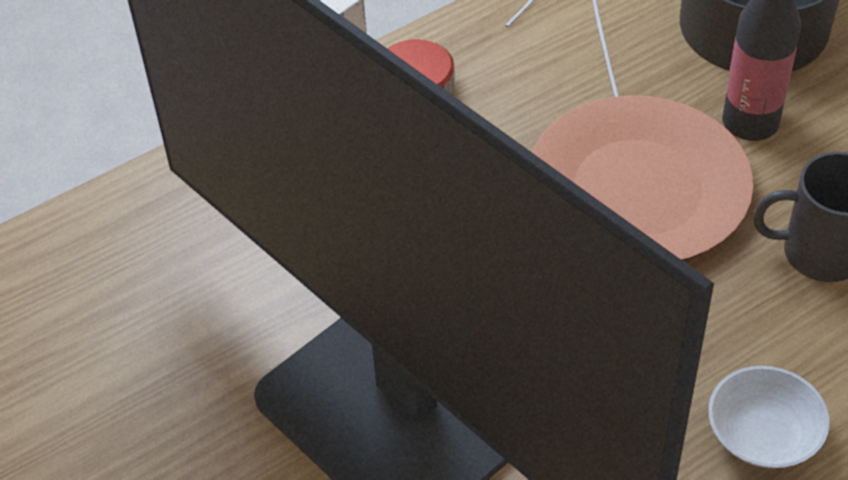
<question>What is the distance between the camera and the mug @ <812, 222>? Use feet. A rough figure will do.</question>
<answer>About 5 ft</answer>
<question>what is distance of the monitor @ <424, 259> to the camera
Use feet. A rough figure will do.</question>
<answer>About 4 ft</answer>
<question>camera to the bowl @ <768, 416> distance pls
Use feet. A rough figure will do.</question>
<answer>About 4 ft</answer>
<question>Which is closer to where the photo was taken from, the plate @ <655, 167> or pixel <218, 41>?</question>
<answer>Pixel <218, 41></answer>
<question>Give me the depth of pixel <670, 326>. Use feet. A rough figure will do.</question>
<answer>About 3 ft</answer>
